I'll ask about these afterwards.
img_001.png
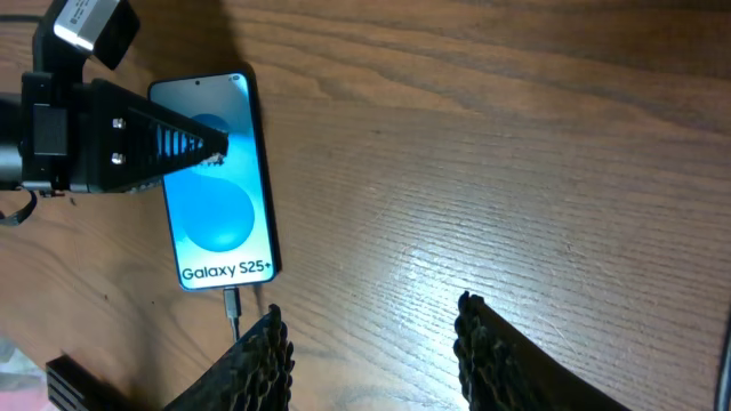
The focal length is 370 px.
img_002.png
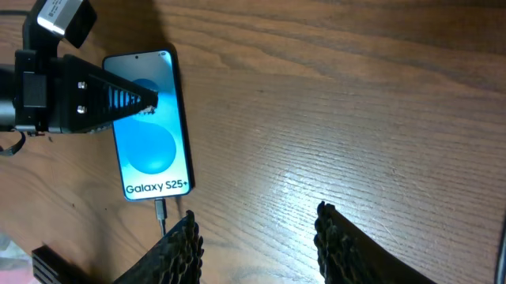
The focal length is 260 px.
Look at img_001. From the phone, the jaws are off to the right as seen in the photo.
